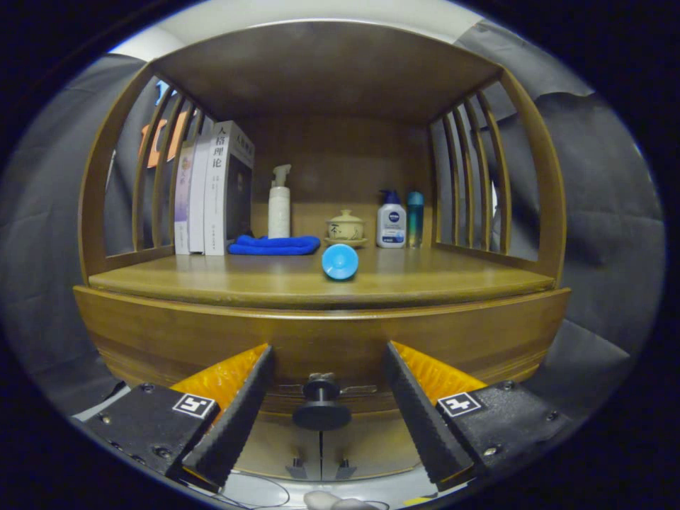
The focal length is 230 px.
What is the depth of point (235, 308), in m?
0.15
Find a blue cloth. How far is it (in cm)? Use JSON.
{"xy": [304, 245], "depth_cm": 36.1}
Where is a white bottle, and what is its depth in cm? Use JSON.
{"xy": [392, 214], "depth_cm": 45.2}
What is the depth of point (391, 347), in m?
0.13
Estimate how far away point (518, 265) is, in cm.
22.4
